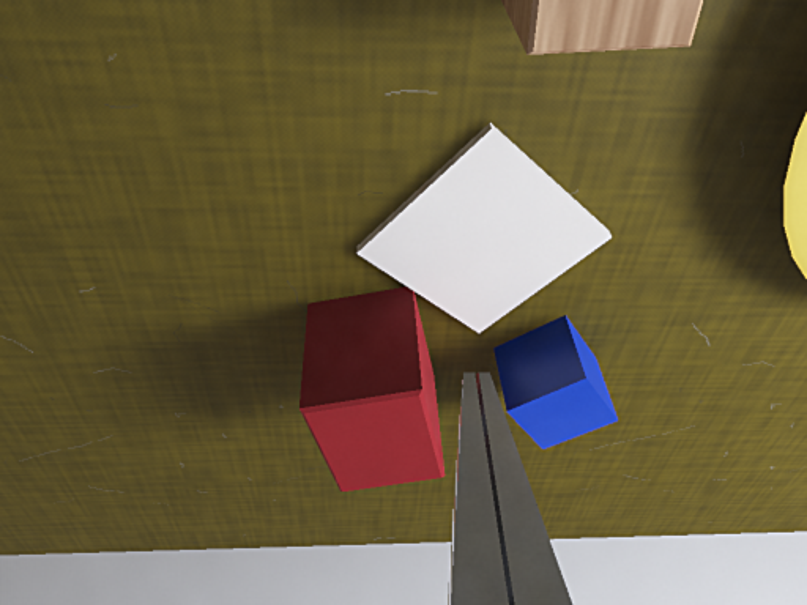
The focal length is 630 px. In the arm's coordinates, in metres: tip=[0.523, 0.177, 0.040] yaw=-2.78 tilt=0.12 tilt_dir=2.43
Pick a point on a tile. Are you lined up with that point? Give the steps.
Tile: pixel (484, 232)
Going straight down, the gripper lands at: (432, 149)
Error right in the picture ~ 0.019 m
Error up in the picture ~ -0.030 m
Picture right, in the arm's axes = (cos(yaw), sin(yaw)) = (cos(-2.78), sin(-2.78)) = (-0.935, -0.354)
Picture up, in the arm's axes = (-sin(yaw), cos(yaw)) = (0.354, -0.935)
Move = error right * picture right + error up * picture up = 0.019 * (-0.935, -0.354) + (-0.030) * (0.354, -0.935) = (-0.028, 0.021) m
Target = tip + move = (0.523, 0.177) + (-0.028, 0.021) = (0.495, 0.198) m
Distance to move = sqrt((-0.028)**2 + 0.021**2) = 0.035 m
Lined up (within 0.02 m)? 0.035 >= 0.02, so no
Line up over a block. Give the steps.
Block: pixel (371, 389)
Going straight down, the gripper lands at: (432, 149)
Error right in the picture ~ -0.021 m
Error up in the picture ~ -0.059 m
Picture right, in the arm's axes = (cos(yaw), sin(yaw)) = (cos(-2.78), sin(-2.78)) = (-0.935, -0.354)
Picture up, in the arm's axes = (-sin(yaw), cos(yaw)) = (0.354, -0.935)
Move = error right * picture right + error up * picture up = -0.021 * (-0.935, -0.354) + (-0.059) * (0.354, -0.935) = (-0.001, 0.063) m
Target = tip + move = (0.523, 0.177) + (-0.001, 0.063) = (0.522, 0.240) m
Distance to move = sqrt((-0.001)**2 + 0.063**2) = 0.063 m
Lined up already (within 0.02 m)? 0.063 >= 0.02, so no
